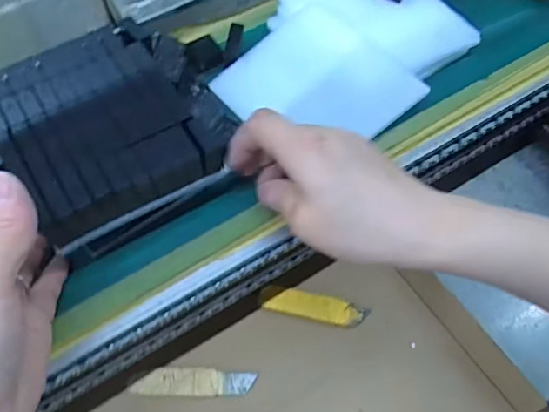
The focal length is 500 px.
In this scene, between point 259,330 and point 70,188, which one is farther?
point 259,330

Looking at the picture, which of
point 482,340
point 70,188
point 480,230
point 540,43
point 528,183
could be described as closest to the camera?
point 480,230

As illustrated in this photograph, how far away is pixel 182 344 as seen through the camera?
40.7cm

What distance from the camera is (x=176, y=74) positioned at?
0.395 meters

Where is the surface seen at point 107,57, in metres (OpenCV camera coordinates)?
(-0.107, -0.093, 0.343)

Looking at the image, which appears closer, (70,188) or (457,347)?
(70,188)

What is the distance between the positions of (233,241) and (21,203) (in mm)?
130

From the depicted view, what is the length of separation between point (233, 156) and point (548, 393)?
0.330 m

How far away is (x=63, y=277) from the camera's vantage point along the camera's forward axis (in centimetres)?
31.3

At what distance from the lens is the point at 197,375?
1.281 feet

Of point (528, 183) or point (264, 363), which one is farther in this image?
point (528, 183)

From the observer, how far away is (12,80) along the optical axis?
0.332 m

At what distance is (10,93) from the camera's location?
1.069 feet

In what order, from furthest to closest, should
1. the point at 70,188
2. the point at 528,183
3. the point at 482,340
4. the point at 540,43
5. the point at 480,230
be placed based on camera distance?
the point at 528,183, the point at 540,43, the point at 482,340, the point at 70,188, the point at 480,230

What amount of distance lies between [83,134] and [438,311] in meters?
0.296

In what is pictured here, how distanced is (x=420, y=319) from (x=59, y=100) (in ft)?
1.014

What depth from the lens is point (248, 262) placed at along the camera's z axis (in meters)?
0.337

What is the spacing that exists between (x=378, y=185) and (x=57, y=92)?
207 millimetres

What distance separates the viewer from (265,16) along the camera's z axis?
1.481ft

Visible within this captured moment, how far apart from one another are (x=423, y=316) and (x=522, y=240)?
7.08 inches

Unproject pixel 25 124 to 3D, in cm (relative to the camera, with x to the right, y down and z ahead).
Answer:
(-14.7, -4.6, 31.2)

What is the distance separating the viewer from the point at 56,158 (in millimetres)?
297

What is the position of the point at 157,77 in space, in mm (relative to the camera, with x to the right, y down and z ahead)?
(-73, -78, 332)
